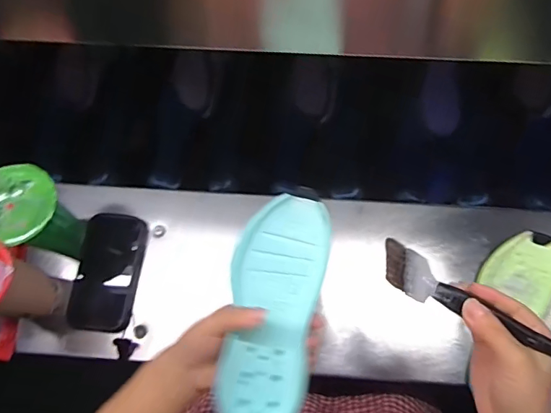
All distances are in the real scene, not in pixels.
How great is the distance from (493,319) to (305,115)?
480mm

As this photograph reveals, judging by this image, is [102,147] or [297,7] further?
[102,147]

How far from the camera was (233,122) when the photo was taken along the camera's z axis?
777 mm

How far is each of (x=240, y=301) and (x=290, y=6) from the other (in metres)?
0.367

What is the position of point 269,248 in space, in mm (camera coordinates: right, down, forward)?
(-5, 39, 408)

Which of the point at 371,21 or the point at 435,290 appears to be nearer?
the point at 435,290

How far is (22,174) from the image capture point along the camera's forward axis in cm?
55.0

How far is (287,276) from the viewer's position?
40.8cm

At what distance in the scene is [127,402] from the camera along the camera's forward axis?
0.399m

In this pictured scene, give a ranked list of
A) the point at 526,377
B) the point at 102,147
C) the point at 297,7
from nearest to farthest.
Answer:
1. the point at 526,377
2. the point at 297,7
3. the point at 102,147

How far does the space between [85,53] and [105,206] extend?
23.7 cm

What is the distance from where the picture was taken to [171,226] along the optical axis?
66.1 cm

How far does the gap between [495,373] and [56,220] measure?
0.521 m

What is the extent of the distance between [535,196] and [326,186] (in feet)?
1.063

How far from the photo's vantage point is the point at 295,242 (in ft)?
1.359

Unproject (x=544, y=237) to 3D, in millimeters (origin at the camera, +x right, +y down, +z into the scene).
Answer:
(339, 40, 552)

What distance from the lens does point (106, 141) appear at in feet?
2.670

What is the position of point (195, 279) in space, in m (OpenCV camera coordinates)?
(-0.109, 0.103, 0.638)

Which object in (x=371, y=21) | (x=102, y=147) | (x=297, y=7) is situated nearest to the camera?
(x=371, y=21)

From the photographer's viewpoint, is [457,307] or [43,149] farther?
[43,149]

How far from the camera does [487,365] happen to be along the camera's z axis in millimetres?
337

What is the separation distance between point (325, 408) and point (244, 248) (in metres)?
0.327

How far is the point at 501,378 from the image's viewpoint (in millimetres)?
325
